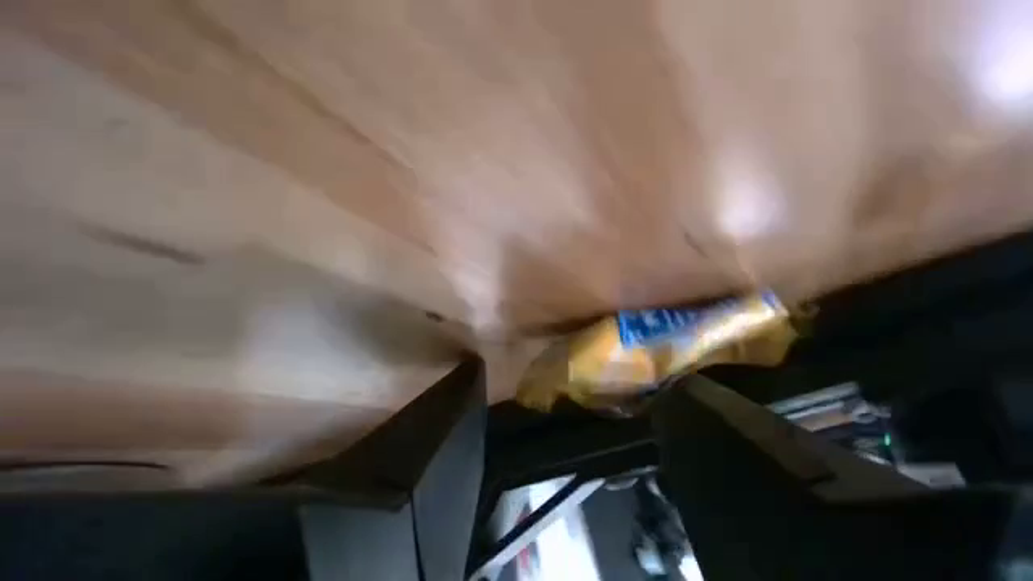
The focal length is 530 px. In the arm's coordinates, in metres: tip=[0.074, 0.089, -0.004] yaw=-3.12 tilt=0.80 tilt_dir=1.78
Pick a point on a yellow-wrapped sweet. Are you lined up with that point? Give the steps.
Yellow-wrapped sweet: at (662, 355)
Spot straight below the gripper: (565, 336)
Error right in the image ≈ 0.015 m
Error up in the image ≈ 0.011 m (measured in the arm's xy plane; from this camera angle, the point appears below the landing spot)
Image right, in the arm's axes = (cos(yaw), sin(yaw)) = (cos(-3.12), sin(-3.12)) = (-1.000, -0.022)
Image up, in the arm's axes = (-sin(yaw), cos(yaw)) = (0.022, -1.000)
Move = error right × image right + error up × image up = 0.015 × (-1.000, -0.022) + 0.011 × (0.022, -1.000) = (-0.015, -0.011) m
Target = tip + move = (0.074, 0.089) + (-0.015, -0.011) = (0.059, 0.078) m
Distance to move = √((-0.015)² + (-0.011)²) = 0.019 m
Lined up (within 0.02 m)? 0.019 < 0.02, so yes
